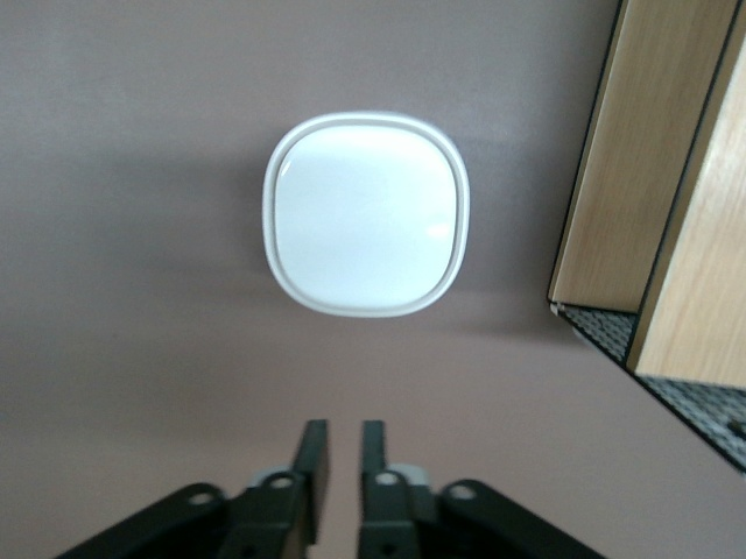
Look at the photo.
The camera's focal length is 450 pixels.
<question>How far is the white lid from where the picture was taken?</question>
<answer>11.1 inches</answer>
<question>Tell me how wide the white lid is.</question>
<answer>5.2 inches</answer>
